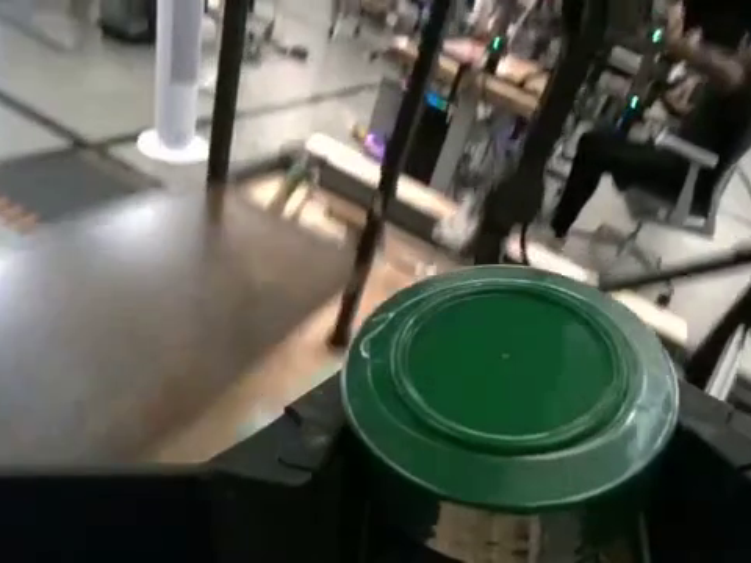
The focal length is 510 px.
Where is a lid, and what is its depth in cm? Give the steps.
Location: (510, 377)
Endpoints: (343, 388), (676, 388)
Apparent span = 676 - 343 = 333 px
Real span ≈ 4.5 cm
Distance from the camera = focal length × real span / apparent span = 510 × 4.5 / 333 = 6.9 cm
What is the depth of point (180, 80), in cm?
213.4
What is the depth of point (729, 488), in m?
0.063
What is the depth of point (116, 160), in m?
2.089
